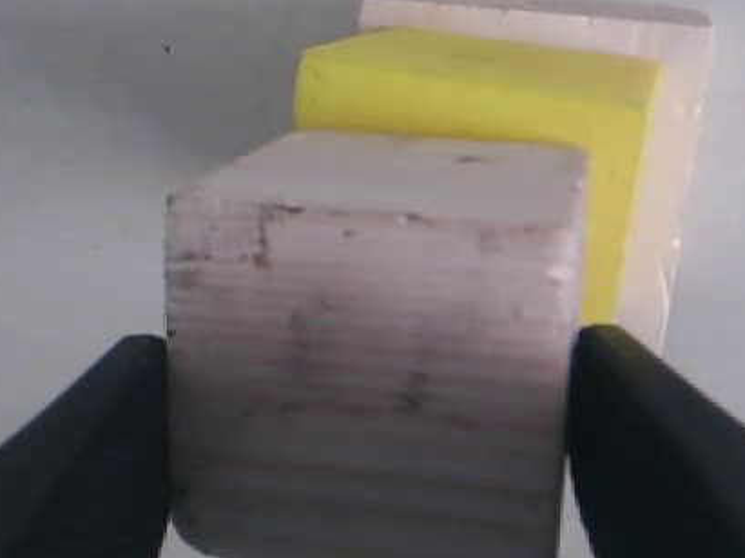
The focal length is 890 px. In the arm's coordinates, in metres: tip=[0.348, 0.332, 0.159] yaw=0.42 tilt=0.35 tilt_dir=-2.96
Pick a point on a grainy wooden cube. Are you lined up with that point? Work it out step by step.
Grainy wooden cube: at (374, 288)
Going straight down, the gripper lands at: (373, 400)
Gap right in the image ≈ 0.003 m
Gap up in the image ≈ 0.022 m
Image right, in the arm's axes = (cos(yaw), sin(yaw)) = (cos(0.42), sin(0.42)) = (0.913, 0.408)
Image up, in the arm's axes = (-sin(yaw), cos(yaw)) = (-0.408, 0.913)
Move = gap right × image right + gap up × image up = 0.003 × (0.913, 0.408) + 0.022 × (-0.408, 0.913) = (-0.006, 0.021) m
New position = tip + move = (0.348, 0.332) + (-0.006, 0.021) = (0.342, 0.353) m
Distance to move = √((-0.006)² + 0.021²) = 0.022 m
Lined up (within 0.02 m)? 0.022 ≥ 0.02, so no
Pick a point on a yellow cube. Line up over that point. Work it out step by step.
Yellow cube: at (403, 80)
Going straight down, the gripper lands at: (373, 400)
Gap right in the image ≈ -0.009 m (measured in the arm's xy plane; from this camera angle, the point appears right of the landing spot)
Gap up in the image ≈ 0.036 m
Image right, in the arm's axes = (cos(yaw), sin(yaw)) = (cos(0.42), sin(0.42)) = (0.913, 0.408)
Image up, in the arm's axes = (-sin(yaw), cos(yaw)) = (-0.408, 0.913)
Move = gap right × image right + gap up × image up = -0.009 × (0.913, 0.408) + 0.036 × (-0.408, 0.913) = (-0.023, 0.029) m
New position = tip + move = (0.348, 0.332) + (-0.023, 0.029) = (0.325, 0.361) m
Distance to move = √((-0.023)² + 0.029²) = 0.037 m
Lined up already (within 0.02 m)? 0.037 ≥ 0.02, so no
